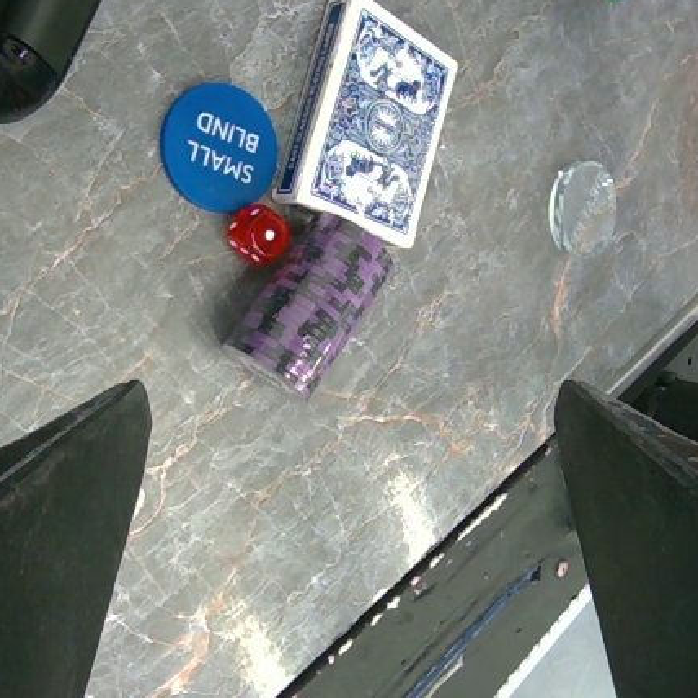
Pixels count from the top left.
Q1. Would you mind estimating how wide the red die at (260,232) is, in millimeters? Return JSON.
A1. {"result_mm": 23}

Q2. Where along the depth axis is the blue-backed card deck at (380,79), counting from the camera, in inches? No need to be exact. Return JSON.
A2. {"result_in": 12}

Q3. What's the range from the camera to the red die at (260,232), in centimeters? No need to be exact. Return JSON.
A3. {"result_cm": 27}

